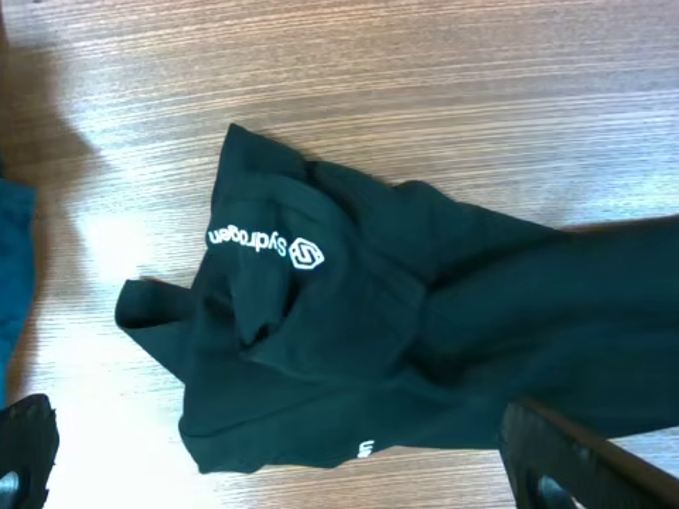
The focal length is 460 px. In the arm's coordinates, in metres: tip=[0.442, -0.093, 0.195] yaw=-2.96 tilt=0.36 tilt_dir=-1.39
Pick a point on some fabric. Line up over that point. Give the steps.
Fabric: pixel (389, 308)
Spot straight below the gripper: (279, 288)
Offset right in the image ≈ 0.068 m
Offset up in the image ≈ -0.017 m
Image right, in the arm's axes = (cos(yaw), sin(yaw)) = (cos(-2.96), sin(-2.96)) = (-0.984, -0.181)
Image up, in the arm's axes = (-sin(yaw), cos(yaw)) = (0.181, -0.984)
Move = offset right × image right + offset up × image up = 0.068 × (-0.984, -0.181) + (-0.017) × (0.181, -0.984) = (-0.070, 0.004) m
New position = tip + move = (0.442, -0.093) + (-0.070, 0.004) = (0.372, -0.089) m
Distance to move = √((-0.070)² + 0.004²) = 0.070 m
Lined up to begin with (within 0.02 m)? 0.070 ≥ 0.02, so no
